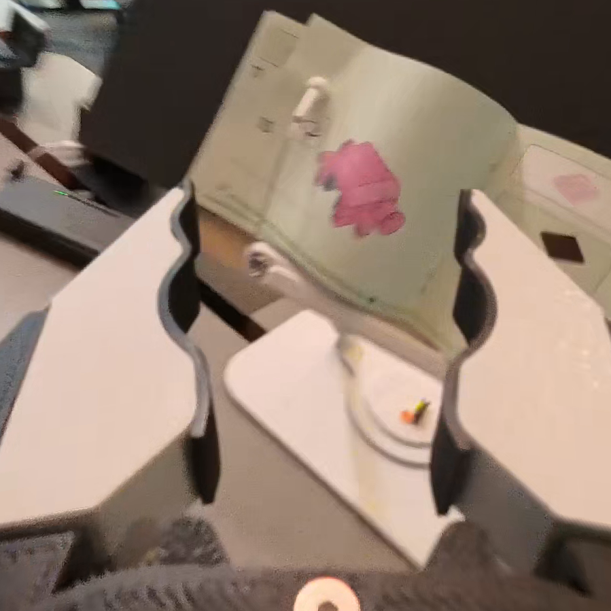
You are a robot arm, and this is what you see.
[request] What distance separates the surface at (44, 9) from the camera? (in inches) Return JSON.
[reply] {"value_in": 113.8}
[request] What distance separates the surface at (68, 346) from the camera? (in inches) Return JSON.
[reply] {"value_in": 3.4}
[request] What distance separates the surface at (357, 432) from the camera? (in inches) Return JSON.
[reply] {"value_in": 14.9}
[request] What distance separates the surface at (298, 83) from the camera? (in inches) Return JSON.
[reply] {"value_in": 10.2}
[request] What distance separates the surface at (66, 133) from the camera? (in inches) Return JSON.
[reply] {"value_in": 23.0}
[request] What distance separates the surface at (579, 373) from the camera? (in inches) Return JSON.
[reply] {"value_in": 3.1}
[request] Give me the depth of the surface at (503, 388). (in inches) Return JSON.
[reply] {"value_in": 3.1}
